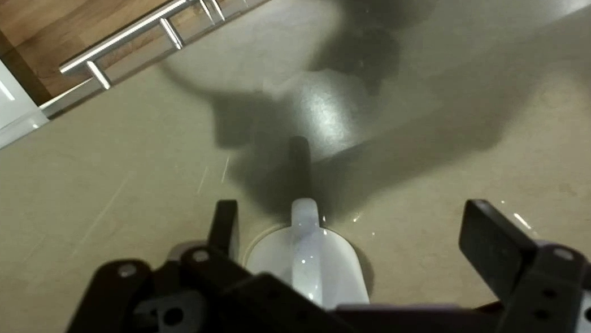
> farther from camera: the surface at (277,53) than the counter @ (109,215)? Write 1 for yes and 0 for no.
0
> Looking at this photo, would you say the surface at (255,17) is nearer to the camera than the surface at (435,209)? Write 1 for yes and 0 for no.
1
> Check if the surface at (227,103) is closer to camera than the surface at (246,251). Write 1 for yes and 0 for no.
1
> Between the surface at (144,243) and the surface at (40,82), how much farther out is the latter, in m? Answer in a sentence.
The gap is 0.847 m.
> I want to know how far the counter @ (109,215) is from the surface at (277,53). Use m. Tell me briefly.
About 0.155 m, straight-line.
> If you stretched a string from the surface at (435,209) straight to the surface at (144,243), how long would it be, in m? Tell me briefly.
About 0.198 m.
